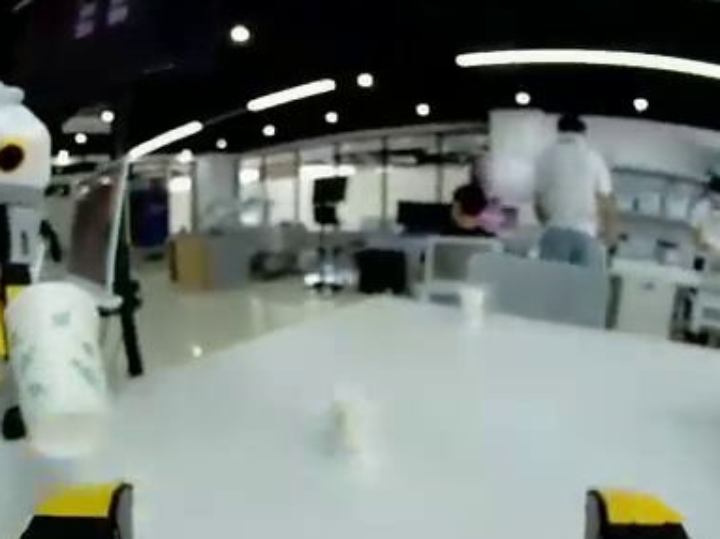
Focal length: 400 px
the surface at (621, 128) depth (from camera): 3.97 metres
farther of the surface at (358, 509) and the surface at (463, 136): the surface at (463, 136)
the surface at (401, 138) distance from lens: 5.43 metres
